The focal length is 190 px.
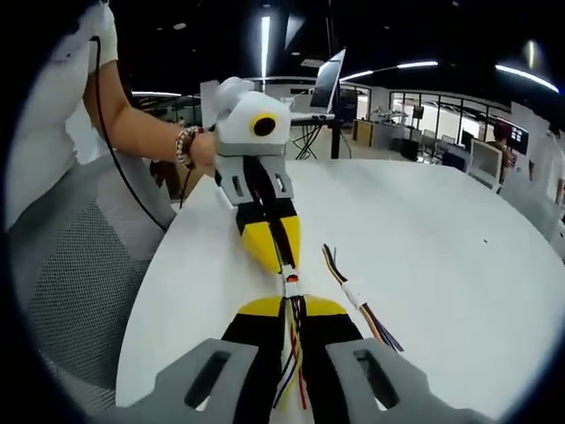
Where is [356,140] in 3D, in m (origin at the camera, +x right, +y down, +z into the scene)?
(1.761, -1.972, 4.399)

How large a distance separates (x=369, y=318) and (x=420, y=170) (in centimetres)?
67.6

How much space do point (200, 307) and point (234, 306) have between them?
3.7cm

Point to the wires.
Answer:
(292,353)

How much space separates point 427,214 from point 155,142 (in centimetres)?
51.8

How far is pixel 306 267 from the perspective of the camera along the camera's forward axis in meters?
0.216

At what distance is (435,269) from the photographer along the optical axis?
0.190 metres

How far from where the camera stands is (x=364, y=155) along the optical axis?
349.7cm

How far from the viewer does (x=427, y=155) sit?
3.711m

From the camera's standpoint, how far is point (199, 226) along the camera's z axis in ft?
0.944

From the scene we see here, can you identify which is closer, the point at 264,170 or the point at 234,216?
the point at 264,170

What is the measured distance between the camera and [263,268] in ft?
0.701

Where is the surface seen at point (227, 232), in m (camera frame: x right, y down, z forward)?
(-0.094, 0.025, 0.275)

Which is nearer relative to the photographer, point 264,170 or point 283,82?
point 264,170

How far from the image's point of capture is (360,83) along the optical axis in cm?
453.8

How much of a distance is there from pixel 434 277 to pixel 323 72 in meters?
0.811

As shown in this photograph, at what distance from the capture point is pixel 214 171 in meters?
0.216

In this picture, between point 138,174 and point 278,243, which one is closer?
point 278,243
